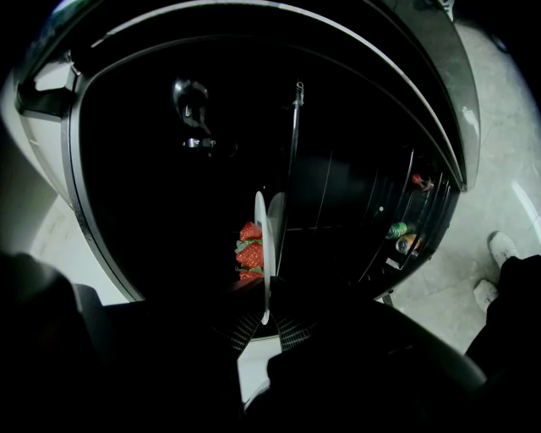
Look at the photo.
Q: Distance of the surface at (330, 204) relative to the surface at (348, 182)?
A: 94 mm.
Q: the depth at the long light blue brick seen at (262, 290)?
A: Not visible.
